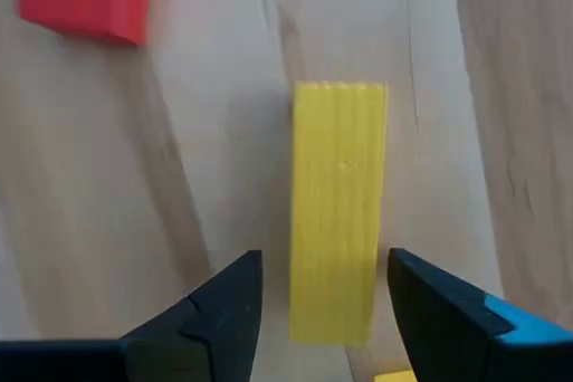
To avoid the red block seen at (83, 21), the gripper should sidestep right.
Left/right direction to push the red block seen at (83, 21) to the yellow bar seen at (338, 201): right.
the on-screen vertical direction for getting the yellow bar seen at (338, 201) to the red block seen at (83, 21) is up
